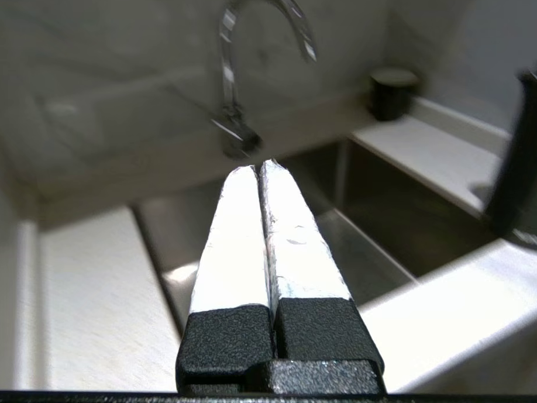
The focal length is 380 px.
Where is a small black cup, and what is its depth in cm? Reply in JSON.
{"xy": [395, 82], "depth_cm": 80.9}
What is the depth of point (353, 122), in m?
0.88
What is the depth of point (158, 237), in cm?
78.1
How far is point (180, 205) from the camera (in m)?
0.77
